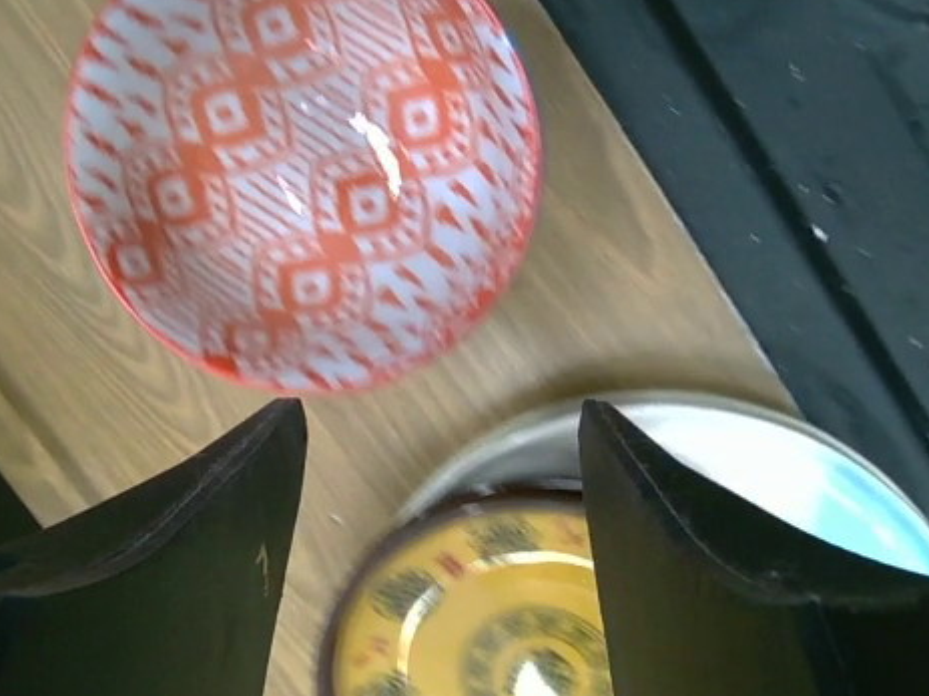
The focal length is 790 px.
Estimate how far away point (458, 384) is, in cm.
27.6
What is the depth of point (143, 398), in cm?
29.4
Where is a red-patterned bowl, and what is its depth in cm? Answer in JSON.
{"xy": [301, 127], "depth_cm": 22.9}
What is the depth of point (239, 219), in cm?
23.0
